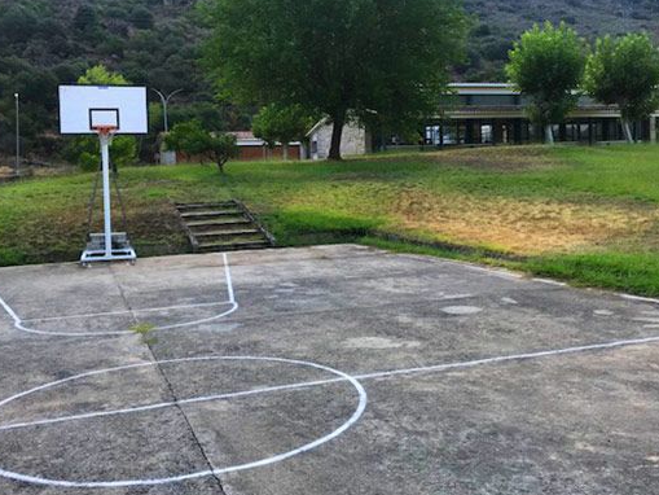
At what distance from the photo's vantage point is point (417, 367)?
516cm

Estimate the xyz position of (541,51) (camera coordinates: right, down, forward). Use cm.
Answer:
(1088, -1005, 3677)

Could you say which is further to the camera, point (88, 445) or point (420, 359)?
point (420, 359)

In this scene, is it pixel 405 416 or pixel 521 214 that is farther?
pixel 521 214

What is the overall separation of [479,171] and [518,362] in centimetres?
1848

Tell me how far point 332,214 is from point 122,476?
1270 centimetres

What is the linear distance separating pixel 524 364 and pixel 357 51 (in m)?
23.3

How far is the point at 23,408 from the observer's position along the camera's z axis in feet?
14.5

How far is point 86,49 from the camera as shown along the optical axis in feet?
236

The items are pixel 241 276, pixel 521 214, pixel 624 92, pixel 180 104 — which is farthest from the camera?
pixel 180 104

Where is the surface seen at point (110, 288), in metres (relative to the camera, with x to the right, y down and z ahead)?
(-2.87, 0.53, 9.32)

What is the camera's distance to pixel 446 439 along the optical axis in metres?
3.74

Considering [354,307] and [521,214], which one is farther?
[521,214]

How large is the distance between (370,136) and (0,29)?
44701 mm

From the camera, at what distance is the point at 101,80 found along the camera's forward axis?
3946 centimetres

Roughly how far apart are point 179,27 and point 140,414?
80.3 m

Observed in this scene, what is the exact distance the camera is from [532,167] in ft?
79.3

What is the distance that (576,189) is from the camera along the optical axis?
18.4 meters

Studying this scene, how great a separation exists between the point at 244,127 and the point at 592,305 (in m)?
65.5

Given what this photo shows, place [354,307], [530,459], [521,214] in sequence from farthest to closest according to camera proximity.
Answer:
1. [521,214]
2. [354,307]
3. [530,459]

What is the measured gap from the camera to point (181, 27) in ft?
260

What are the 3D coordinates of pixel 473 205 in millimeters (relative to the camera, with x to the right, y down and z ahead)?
(3340, -978, 16639)

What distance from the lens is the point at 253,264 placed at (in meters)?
11.3
